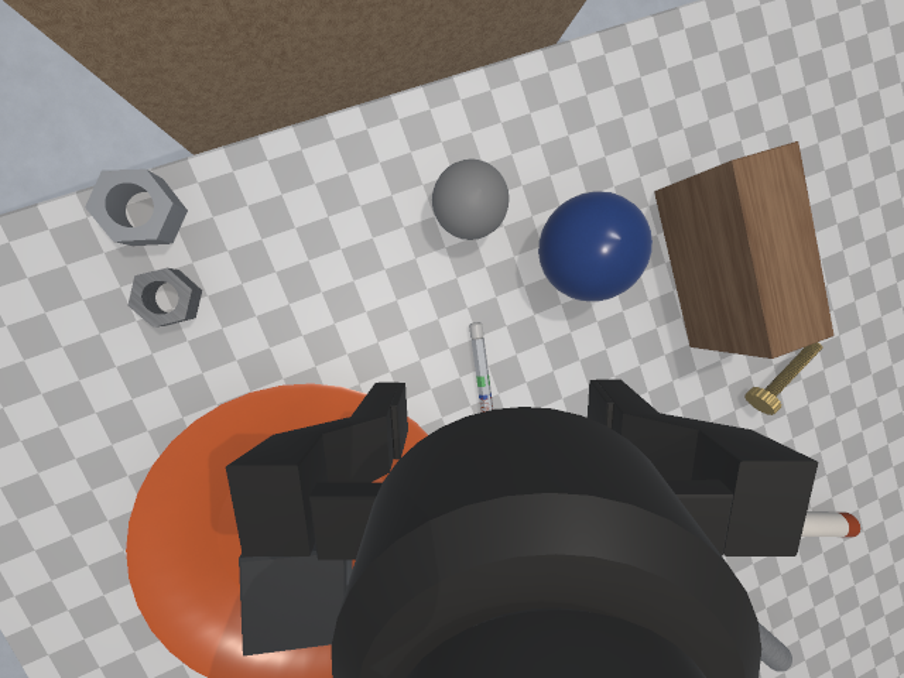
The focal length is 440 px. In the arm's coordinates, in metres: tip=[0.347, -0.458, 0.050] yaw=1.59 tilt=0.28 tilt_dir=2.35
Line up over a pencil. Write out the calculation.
Pencil: at (480, 366)
Going straight down, the gripper lands at: (448, 364)
Error right in the picture ≈ 0.017 m
Error up in the picture ≈ -0.001 m
Picture right, in the arm's axes = (cos(yaw), sin(yaw)) = (cos(1.59), sin(1.59)) = (-0.019, 1.000)
Picture up, in the arm's axes = (-sin(yaw), cos(yaw)) = (-1.000, -0.019)
Move = error right × picture right + error up × picture up = 0.017 × (-0.019, 1.000) + (-0.001) × (-1.000, -0.019) = (0.001, 0.017) m
Goal = tip + move = (0.347, -0.458) + (0.001, 0.017) = (0.348, -0.441) m
Length of the move = √(0.001² + 0.017²) = 0.017 m
Lined up before the move (within 0.02 m)? 0.017 < 0.02, so yes
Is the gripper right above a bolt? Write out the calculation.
Bolt: at (769, 396)
Going straight down, the gripper lands at: (448, 364)
Error right in the picture ≈ 0.199 m
Error up in the picture ≈ -0.027 m
Picture right, in the arm's axes = (cos(yaw), sin(yaw)) = (cos(1.59), sin(1.59)) = (-0.019, 1.000)
Picture up, in the arm's axes = (-sin(yaw), cos(yaw)) = (-1.000, -0.019)
Move = error right × picture right + error up × picture up = 0.199 × (-0.019, 1.000) + (-0.027) × (-1.000, -0.019) = (0.023, 0.200) m
Goal = tip + move = (0.347, -0.458) + (0.023, 0.200) = (0.370, -0.258) m
Length of the move = √(0.023² + 0.200²) = 0.201 m
Lined up (within 0.02 m)? 0.201 ≥ 0.02, so no
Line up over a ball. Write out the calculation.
Ball: at (471, 199)
Going straight down, the gripper lands at: (448, 364)
Error right in the picture ≈ 0.007 m
Error up in the picture ≈ 0.084 m
Picture right, in the arm's axes = (cos(yaw), sin(yaw)) = (cos(1.59), sin(1.59)) = (-0.019, 1.000)
Picture up, in the arm's axes = (-sin(yaw), cos(yaw)) = (-1.000, -0.019)
Move = error right × picture right + error up × picture up = 0.007 × (-0.019, 1.000) + 0.084 × (-1.000, -0.019) = (-0.084, 0.005) m
Goal = tip + move = (0.347, -0.458) + (-0.084, 0.005) = (0.263, -0.453) m
Length of the move = √((-0.084)² + 0.005²) = 0.084 m
Lined up before the move (within 0.02 m)? 0.084 ≥ 0.02, so no
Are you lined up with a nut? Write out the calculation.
Nut: at (149, 301)
Going straight down, the gripper lands at: (448, 364)
Error right in the picture ≈ -0.150 m
Error up in the picture ≈ 0.040 m
Picture right, in the arm's axes = (cos(yaw), sin(yaw)) = (cos(1.59), sin(1.59)) = (-0.019, 1.000)
Picture up, in the arm's axes = (-sin(yaw), cos(yaw)) = (-1.000, -0.019)
Move = error right × picture right + error up × picture up = -0.150 × (-0.019, 1.000) + 0.040 × (-1.000, -0.019) = (-0.037, -0.151) m
Goal = tip + move = (0.347, -0.458) + (-0.037, -0.151) = (0.310, -0.609) m
Length of the move = √((-0.037)² + (-0.151)²) = 0.155 m
Lined up (within 0.02 m)? 0.155 ≥ 0.02, so no
